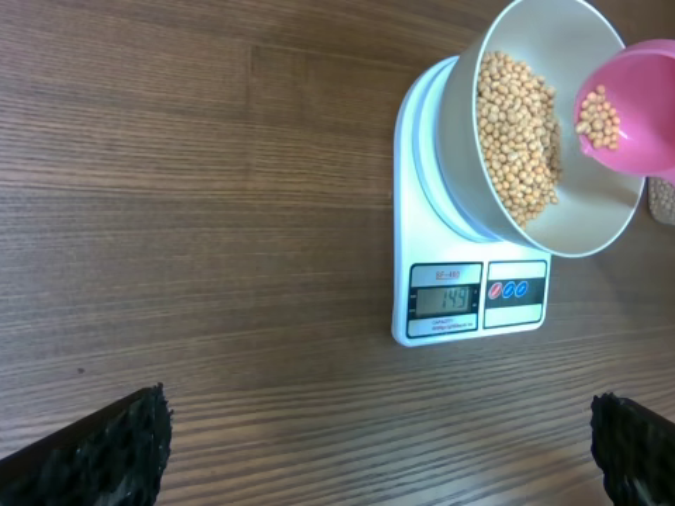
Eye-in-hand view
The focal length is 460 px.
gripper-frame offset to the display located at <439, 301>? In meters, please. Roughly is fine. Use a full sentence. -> Shift 0.04 meters to the right, 0.11 meters down and 0.22 meters forward.
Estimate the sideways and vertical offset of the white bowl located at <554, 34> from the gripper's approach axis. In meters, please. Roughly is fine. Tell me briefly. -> Shift 0.11 meters to the right and 0.07 meters up.
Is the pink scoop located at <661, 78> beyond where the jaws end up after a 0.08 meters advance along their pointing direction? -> yep
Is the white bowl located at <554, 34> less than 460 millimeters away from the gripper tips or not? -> yep
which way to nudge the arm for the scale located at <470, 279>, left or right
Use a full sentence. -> Aligning the TCP with the scale located at <470, 279> requires a shift to the right.
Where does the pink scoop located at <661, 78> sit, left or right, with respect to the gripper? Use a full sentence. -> Compared with the jaws, the pink scoop located at <661, 78> is off to the right.
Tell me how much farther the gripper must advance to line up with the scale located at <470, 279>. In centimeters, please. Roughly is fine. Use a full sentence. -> The gripper's remaining advance to be level with the scale located at <470, 279> is 24 centimeters.
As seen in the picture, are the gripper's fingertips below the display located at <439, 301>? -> Yep.
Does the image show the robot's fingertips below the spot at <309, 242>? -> Yep.
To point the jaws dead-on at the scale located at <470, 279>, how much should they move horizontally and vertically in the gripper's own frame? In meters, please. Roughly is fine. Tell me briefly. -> Shift 0.06 meters to the right and 0.10 meters down.
